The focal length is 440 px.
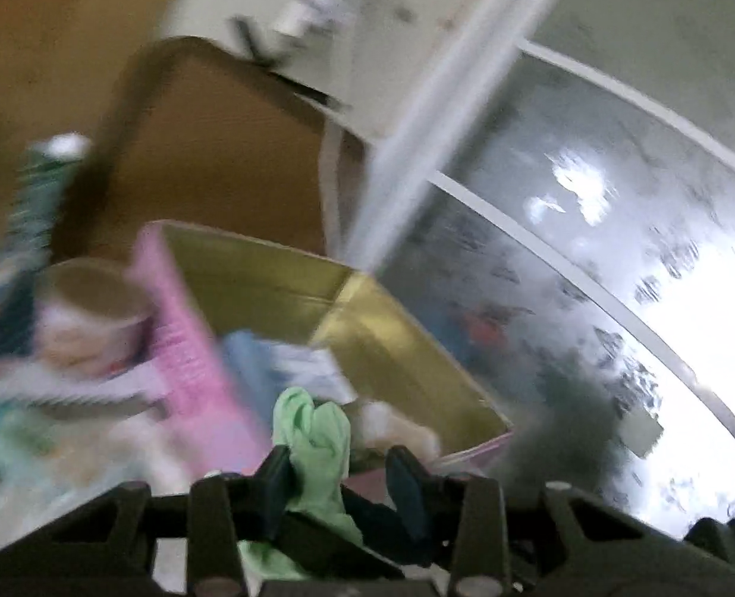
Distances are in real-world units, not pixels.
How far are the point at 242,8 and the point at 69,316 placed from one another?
1.232 feet

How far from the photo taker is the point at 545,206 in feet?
1.877

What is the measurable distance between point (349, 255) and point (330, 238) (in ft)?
0.335

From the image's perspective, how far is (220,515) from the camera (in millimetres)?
76

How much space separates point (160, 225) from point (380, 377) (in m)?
0.307

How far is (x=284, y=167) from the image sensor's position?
531mm

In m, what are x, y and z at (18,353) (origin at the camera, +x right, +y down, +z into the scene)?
(-0.245, 0.030, 0.239)

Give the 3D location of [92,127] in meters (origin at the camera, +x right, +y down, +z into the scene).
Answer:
(-0.275, -0.185, 0.366)

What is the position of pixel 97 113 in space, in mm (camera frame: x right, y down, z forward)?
(-267, -198, 361)

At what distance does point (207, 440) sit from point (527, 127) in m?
0.588

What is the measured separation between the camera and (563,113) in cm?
56.0

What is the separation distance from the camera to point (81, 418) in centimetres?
23.1

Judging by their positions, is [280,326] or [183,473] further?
[280,326]

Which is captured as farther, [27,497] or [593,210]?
[593,210]

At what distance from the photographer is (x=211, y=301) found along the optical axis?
0.451 metres

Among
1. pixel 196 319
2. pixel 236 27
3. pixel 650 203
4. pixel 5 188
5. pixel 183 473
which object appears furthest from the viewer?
pixel 650 203

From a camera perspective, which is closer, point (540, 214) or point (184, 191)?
point (184, 191)

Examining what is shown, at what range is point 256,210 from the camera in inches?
21.17

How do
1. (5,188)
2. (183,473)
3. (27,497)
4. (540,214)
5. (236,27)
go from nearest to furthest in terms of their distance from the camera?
(27,497) < (183,473) < (5,188) < (236,27) < (540,214)

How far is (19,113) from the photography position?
29.9 cm

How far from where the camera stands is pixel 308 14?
0.403m

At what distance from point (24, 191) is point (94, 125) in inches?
4.19

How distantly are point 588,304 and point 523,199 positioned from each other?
0.172 metres
